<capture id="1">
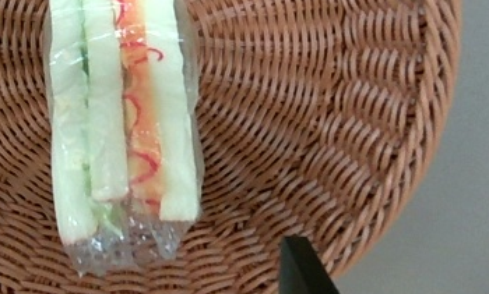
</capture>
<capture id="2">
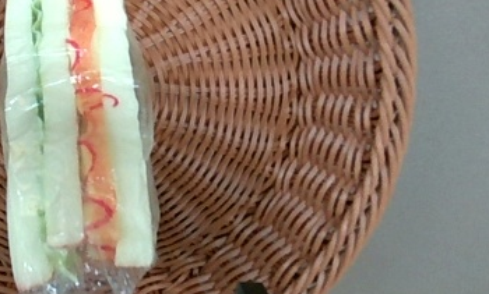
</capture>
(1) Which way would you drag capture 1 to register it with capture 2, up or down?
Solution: Down.
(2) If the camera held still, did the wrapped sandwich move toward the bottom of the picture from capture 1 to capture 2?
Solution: Yes.
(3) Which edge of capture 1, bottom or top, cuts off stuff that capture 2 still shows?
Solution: Top.
